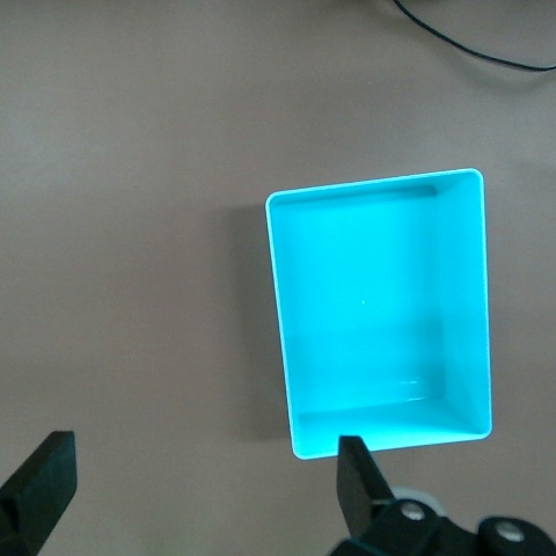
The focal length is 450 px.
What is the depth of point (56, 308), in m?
0.617
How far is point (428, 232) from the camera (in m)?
0.598
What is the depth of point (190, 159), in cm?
58.6
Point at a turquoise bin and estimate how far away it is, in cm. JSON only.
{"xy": [380, 260], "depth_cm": 60.4}
